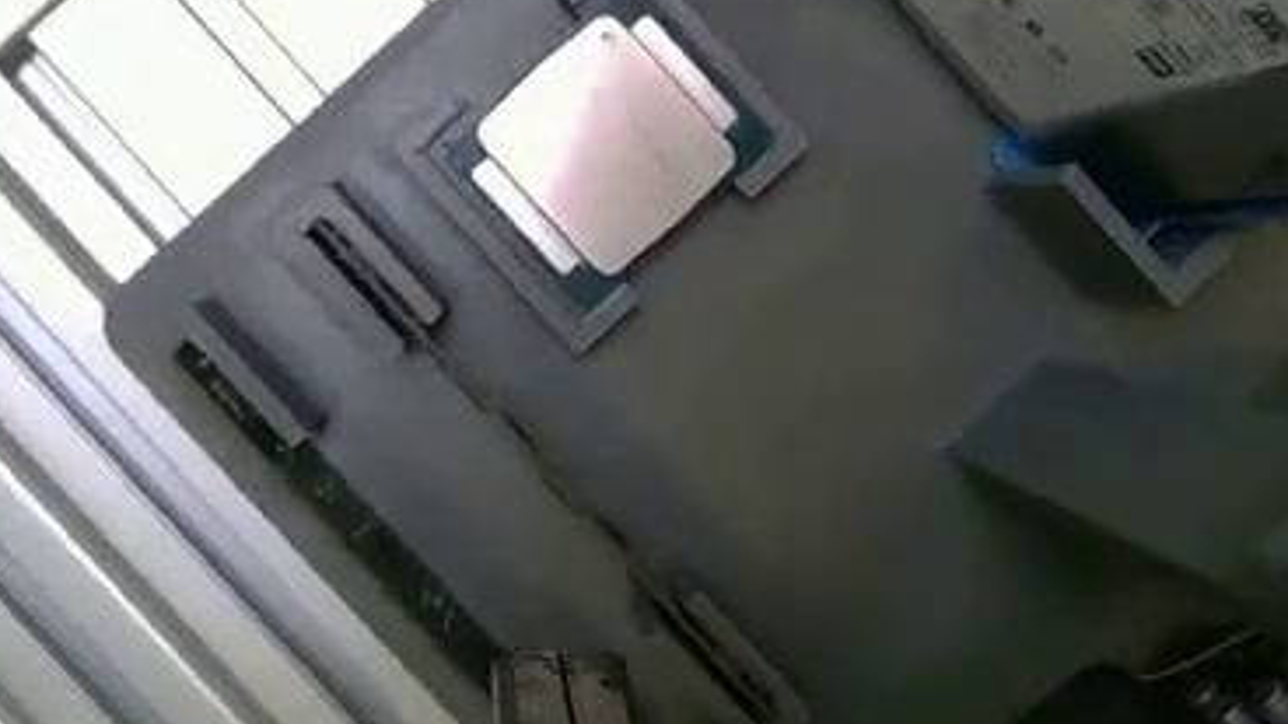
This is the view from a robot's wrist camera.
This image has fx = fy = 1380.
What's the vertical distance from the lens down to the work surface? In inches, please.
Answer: 11.9
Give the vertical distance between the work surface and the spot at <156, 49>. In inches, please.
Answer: 0.0
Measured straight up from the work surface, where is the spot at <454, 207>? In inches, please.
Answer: 0.7
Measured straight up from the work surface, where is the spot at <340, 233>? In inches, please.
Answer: 1.3
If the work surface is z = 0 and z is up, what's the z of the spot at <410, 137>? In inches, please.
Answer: 0.8
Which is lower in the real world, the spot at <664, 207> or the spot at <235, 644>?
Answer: spot at <235, 644>
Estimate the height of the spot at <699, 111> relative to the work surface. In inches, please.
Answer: 0.9
